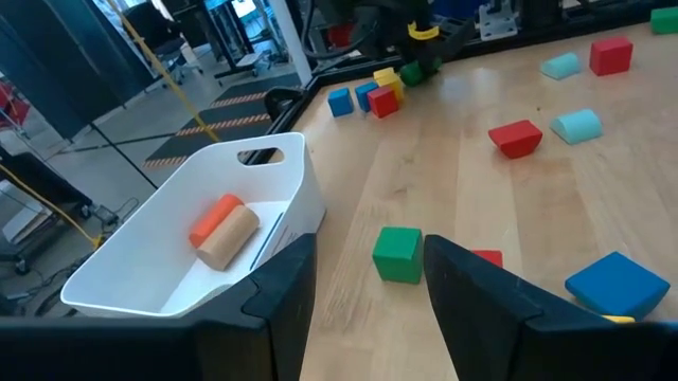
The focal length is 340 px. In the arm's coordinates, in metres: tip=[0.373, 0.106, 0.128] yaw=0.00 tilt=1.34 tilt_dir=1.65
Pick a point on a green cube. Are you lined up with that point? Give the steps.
Green cube: pixel (398, 248)
Where the gripper would land if lowered vertically: below the image
Offset right in the image ≈ 0.000 m
Offset up in the image ≈ 0.103 m
Image right, in the arm's axes = (cos(yaw), sin(yaw)) = (cos(0.00), sin(0.00)) = (1.000, 0.000)
Image up, in the arm's axes = (-sin(yaw), cos(yaw)) = (0.000, 1.000)
Move = offset right * image right + offset up * image up = 0.000 * (1.000, 0.000) + 0.103 * (0.000, 1.000) = (0.000, 0.103) m
Target = tip + move = (0.373, 0.106) + (0.000, 0.103) = (0.373, 0.209) m
Length of the move = sqrt(0.000^2 + 0.103^2) = 0.103 m
Lined up (within 0.02 m)? 0.103 >= 0.02, so no
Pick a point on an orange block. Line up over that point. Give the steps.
Orange block: pixel (229, 201)
Where the gripper would land if lowered vertically: below the image
Offset right in the image ≈ -0.163 m
Offset up in the image ≈ 0.215 m
Image right, in the arm's axes = (cos(yaw), sin(yaw)) = (cos(0.00), sin(0.00)) = (1.000, 0.000)
Image up, in the arm's axes = (-sin(yaw), cos(yaw)) = (0.000, 1.000)
Move = offset right * image right + offset up * image up = -0.163 * (1.000, 0.000) + 0.215 * (0.000, 1.000) = (-0.163, 0.215) m
Target = tip + move = (0.373, 0.106) + (-0.163, 0.215) = (0.210, 0.321) m
Length of the move = sqrt((-0.163)^2 + 0.215^2) = 0.270 m
Lined up already (within 0.02 m)? 0.270 >= 0.02, so no
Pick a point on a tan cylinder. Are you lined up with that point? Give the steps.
Tan cylinder: pixel (222, 245)
Where the gripper would land if lowered vertically: below the image
Offset right in the image ≈ -0.156 m
Offset up in the image ≈ 0.155 m
Image right, in the arm's axes = (cos(yaw), sin(yaw)) = (cos(0.00), sin(0.00)) = (1.000, 0.000)
Image up, in the arm's axes = (-sin(yaw), cos(yaw)) = (0.000, 1.000)
Move = offset right * image right + offset up * image up = -0.156 * (1.000, 0.000) + 0.155 * (0.000, 1.000) = (-0.156, 0.155) m
Target = tip + move = (0.373, 0.106) + (-0.156, 0.155) = (0.217, 0.261) m
Length of the move = sqrt((-0.156)^2 + 0.155^2) = 0.220 m
Lined up (within 0.02 m)? 0.220 >= 0.02, so no
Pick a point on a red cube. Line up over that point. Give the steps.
Red cube: pixel (612, 49)
Where the gripper would land if lowered vertically: below the image
Offset right in the image ≈ 0.268 m
Offset up in the image ≈ 0.312 m
Image right, in the arm's axes = (cos(yaw), sin(yaw)) = (cos(0.00), sin(0.00)) = (1.000, 0.000)
Image up, in the arm's axes = (-sin(yaw), cos(yaw)) = (0.000, 1.000)
Move = offset right * image right + offset up * image up = 0.268 * (1.000, 0.000) + 0.312 * (0.000, 1.000) = (0.268, 0.312) m
Target = tip + move = (0.373, 0.106) + (0.268, 0.312) = (0.641, 0.418) m
Length of the move = sqrt(0.268^2 + 0.312^2) = 0.411 m
Lined up already (within 0.02 m)? 0.411 >= 0.02, so no
